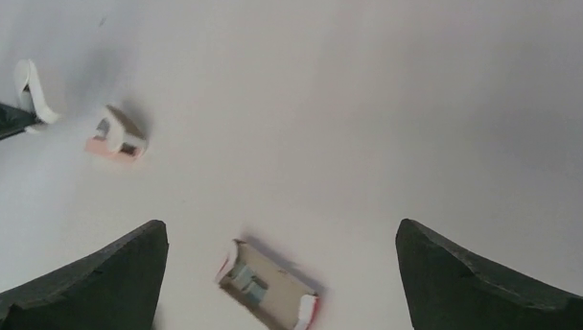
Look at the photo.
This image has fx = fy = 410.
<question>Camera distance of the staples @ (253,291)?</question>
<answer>11.4 inches</answer>
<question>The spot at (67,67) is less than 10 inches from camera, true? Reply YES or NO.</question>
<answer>NO</answer>
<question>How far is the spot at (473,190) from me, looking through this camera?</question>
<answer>9.6 inches</answer>
